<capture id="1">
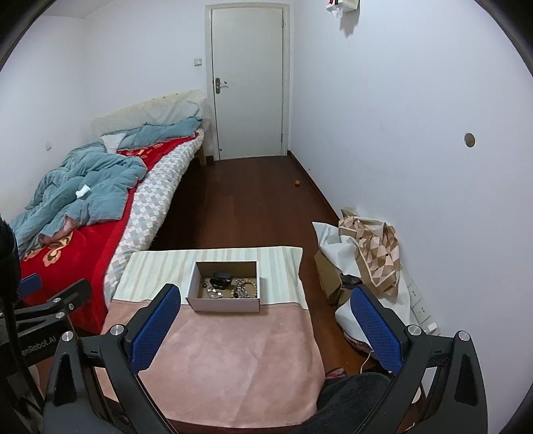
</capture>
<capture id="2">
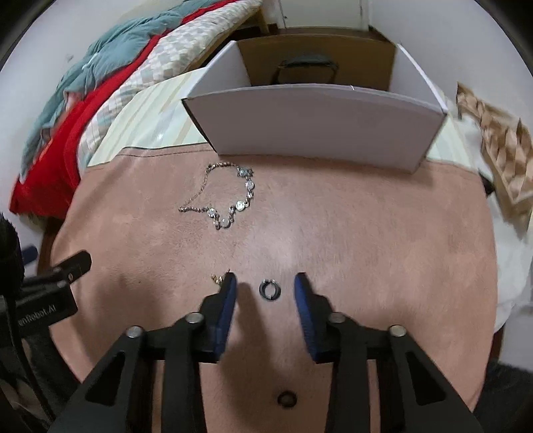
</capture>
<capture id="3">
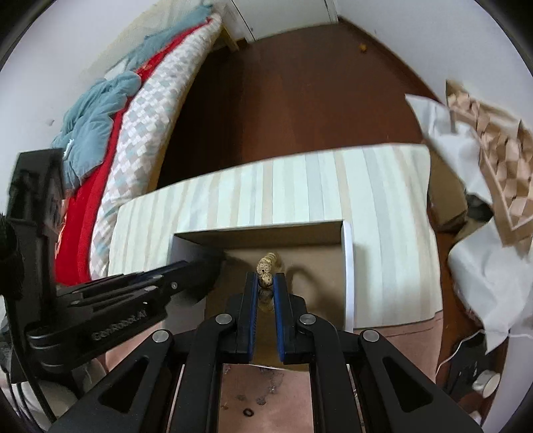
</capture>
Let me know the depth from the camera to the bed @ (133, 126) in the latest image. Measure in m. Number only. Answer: 0.48
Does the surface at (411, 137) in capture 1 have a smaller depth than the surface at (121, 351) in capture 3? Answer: no
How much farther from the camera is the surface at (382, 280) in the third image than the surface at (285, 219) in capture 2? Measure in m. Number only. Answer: 0.04
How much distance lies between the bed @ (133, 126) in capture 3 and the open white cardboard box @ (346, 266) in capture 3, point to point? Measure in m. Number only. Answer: 0.66
